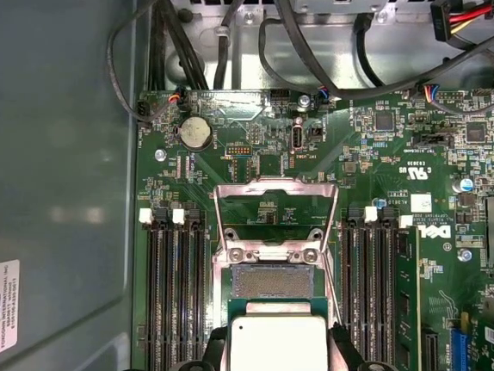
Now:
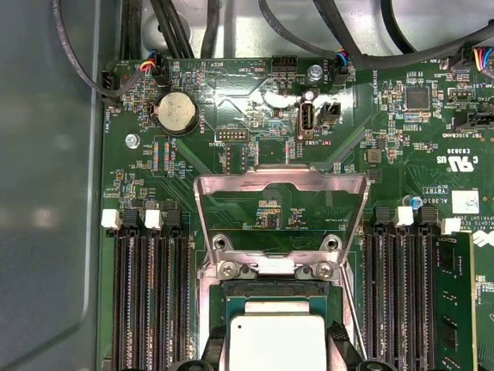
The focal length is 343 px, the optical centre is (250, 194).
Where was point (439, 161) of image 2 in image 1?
[401, 171]
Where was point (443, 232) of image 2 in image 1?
[400, 226]
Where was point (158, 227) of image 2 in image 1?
[182, 222]
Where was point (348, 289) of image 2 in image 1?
[328, 271]
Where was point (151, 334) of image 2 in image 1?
[175, 306]
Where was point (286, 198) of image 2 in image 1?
[280, 200]
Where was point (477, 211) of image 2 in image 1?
[430, 210]
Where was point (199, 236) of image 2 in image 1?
[213, 229]
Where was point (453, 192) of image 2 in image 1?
[412, 195]
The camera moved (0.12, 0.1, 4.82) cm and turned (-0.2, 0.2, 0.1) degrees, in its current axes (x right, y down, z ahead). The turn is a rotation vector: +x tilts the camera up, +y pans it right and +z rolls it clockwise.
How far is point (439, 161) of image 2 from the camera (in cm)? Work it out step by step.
In image 1: (401, 171)
Lens distortion: small
With the camera's turn undone = (401, 171) rotated by (0.2, -0.2, -0.1) degrees = (400, 170)
Parallax in x = 400 - 439 = -39 px
Pixels from centre = 400 - 250 = 150 px
Depth = (focal length * move right - pixels from centre * move ahead) / parallax = (343 * 0.12 - 150 * 4.82) / (-39) = (41.16 - 723) / (-39) = -681.84 / (-39) = 17.5 cm
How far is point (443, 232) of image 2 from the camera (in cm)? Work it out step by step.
In image 1: (400, 226)
Lens distortion: small
With the camera's turn undone = (400, 226) rotated by (0.2, -0.2, -0.1) degrees = (399, 224)
Parallax in x = 399 - 443 = -44 px
Pixels from centre = 399 - 250 = 149 px
Depth = (focal length * move right - pixels from centre * move ahead) / parallax = (343 * 0.12 - 149 * 4.82) / (-44) = (41.16 - 718.18) / (-44) = -677.02 / (-44) = 15.4 cm
